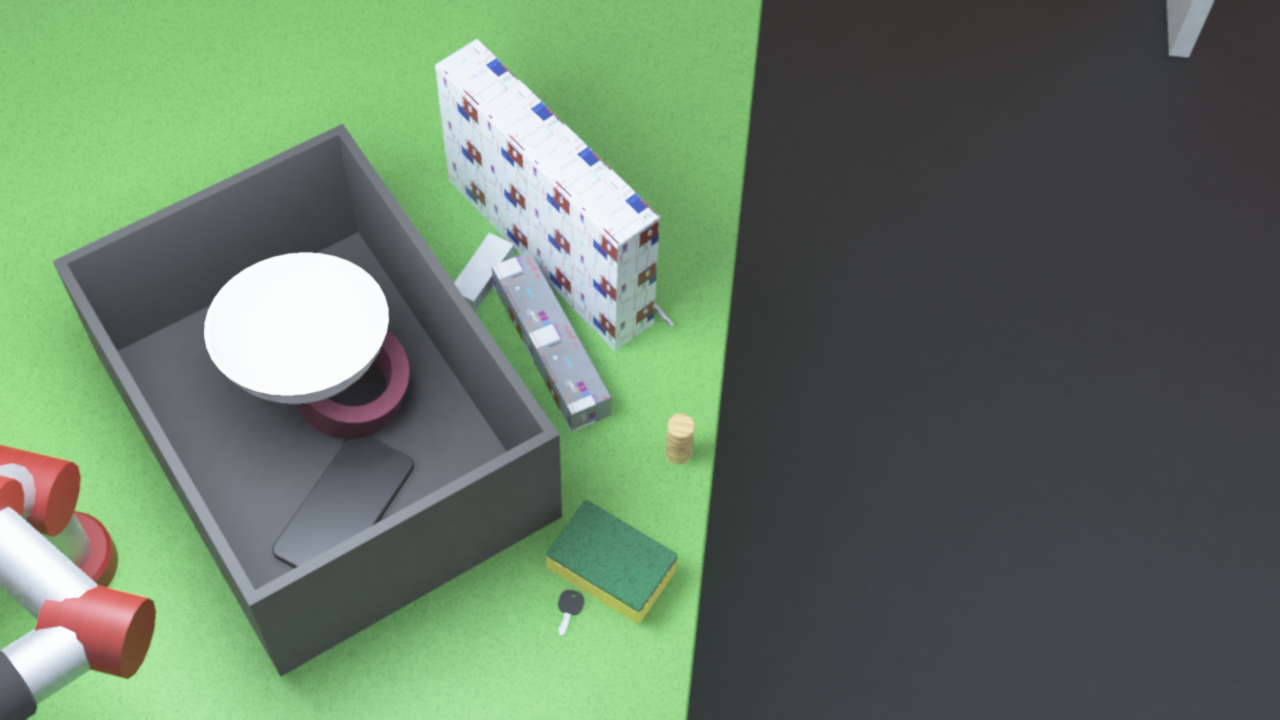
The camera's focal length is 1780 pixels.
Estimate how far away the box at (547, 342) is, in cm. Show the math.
Actual size ~ 4.9 cm
Opposite edges: (529, 352), (572, 329)
Apparent size = sqrt((572 - 529)**2 + (352 - 329)**2) = 49 px
Distance from the camera = focal length * actual size / apparent size = 1780 * 4.9 / 49 = 178.0 cm
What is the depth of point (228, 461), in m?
1.72
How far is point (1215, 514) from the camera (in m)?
2.42
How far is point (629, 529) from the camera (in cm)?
166.4
